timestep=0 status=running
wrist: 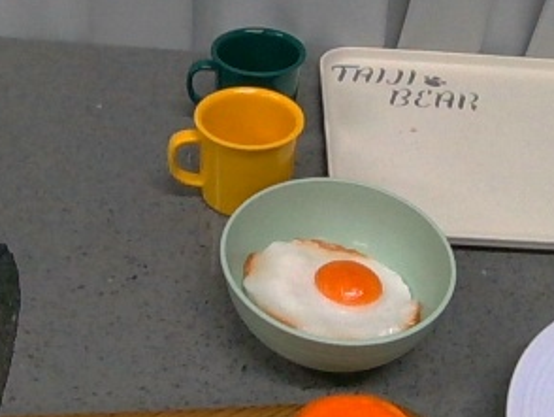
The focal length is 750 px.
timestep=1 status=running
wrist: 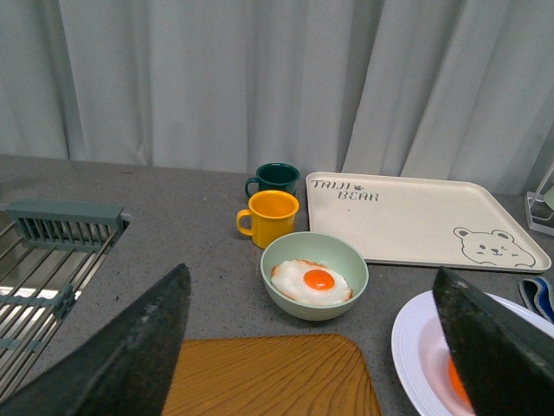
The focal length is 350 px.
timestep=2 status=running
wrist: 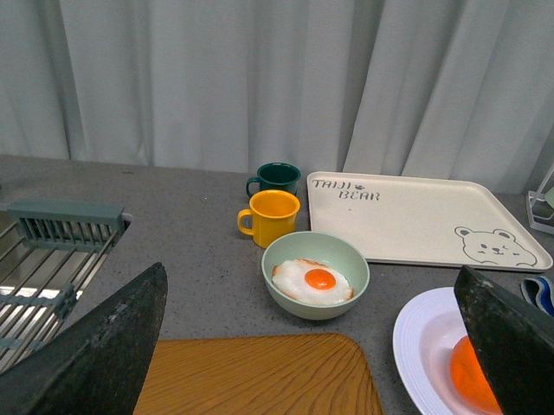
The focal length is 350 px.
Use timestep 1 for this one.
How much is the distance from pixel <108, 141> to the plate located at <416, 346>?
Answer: 69.1 centimetres
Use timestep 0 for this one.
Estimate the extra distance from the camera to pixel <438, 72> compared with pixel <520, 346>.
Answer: 26.2 centimetres
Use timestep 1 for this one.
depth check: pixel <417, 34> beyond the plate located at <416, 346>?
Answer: Yes
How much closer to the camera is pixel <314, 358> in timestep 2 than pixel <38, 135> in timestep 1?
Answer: 36.6 centimetres
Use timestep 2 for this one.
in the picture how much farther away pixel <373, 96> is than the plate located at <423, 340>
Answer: 24.7 centimetres
